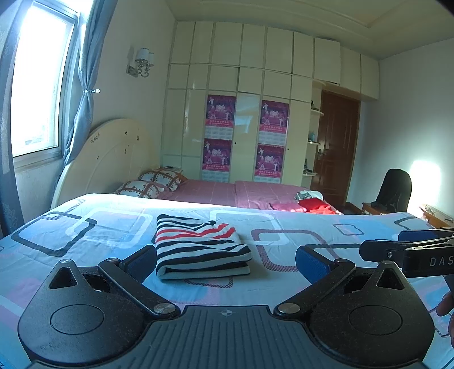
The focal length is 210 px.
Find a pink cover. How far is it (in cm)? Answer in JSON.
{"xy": [252, 195], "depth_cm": 196.7}
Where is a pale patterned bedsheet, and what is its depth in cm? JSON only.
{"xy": [92, 228], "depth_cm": 60.7}
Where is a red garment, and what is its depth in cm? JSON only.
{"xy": [314, 205], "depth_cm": 174.7}
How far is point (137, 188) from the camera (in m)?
1.508
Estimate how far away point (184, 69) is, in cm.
260.1
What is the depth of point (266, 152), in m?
2.988
